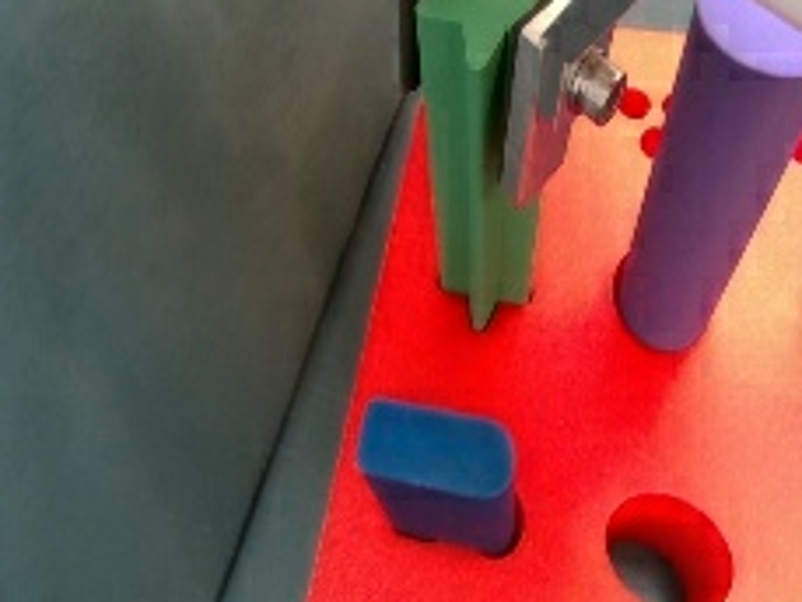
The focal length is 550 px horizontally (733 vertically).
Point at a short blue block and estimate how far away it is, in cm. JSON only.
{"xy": [450, 470], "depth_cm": 14.1}
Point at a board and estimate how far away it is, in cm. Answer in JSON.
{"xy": [562, 421], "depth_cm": 18.8}
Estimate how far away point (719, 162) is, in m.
0.14
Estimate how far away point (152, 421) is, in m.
0.21
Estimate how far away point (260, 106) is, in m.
0.26
